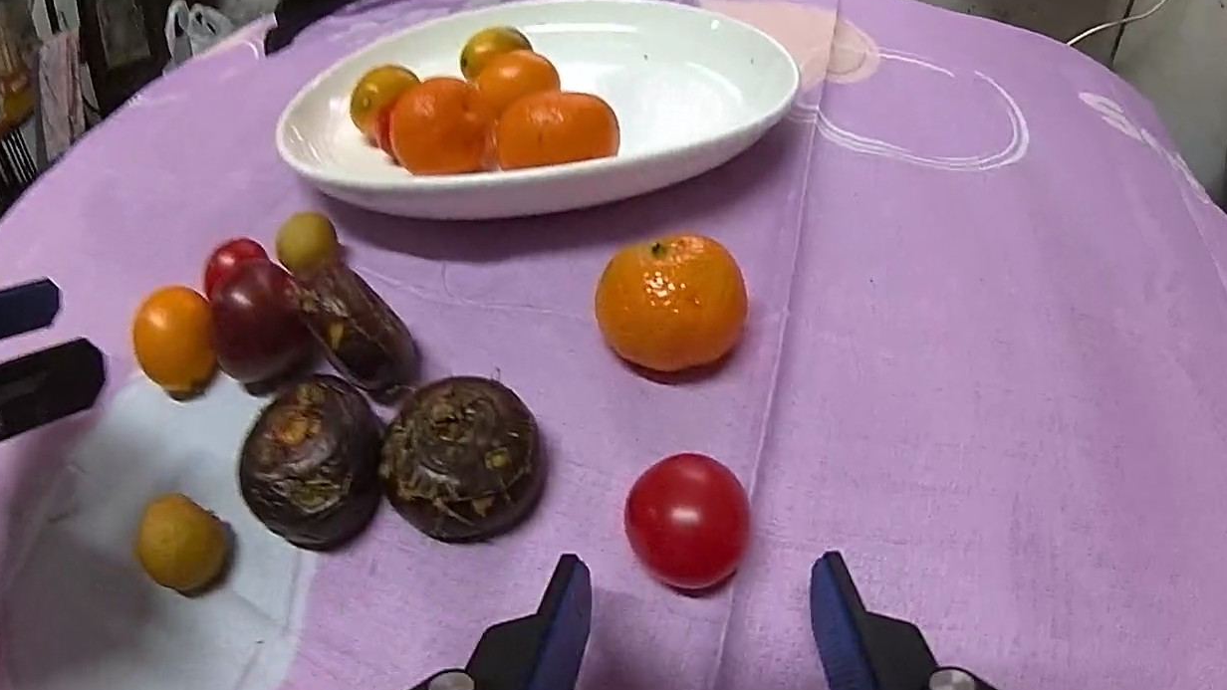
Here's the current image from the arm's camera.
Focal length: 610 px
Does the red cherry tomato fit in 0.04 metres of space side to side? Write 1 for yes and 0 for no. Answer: 1
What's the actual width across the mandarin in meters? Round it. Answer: The mandarin: about 0.04 metres.
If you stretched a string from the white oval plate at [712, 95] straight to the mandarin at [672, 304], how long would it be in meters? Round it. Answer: ~0.18 metres
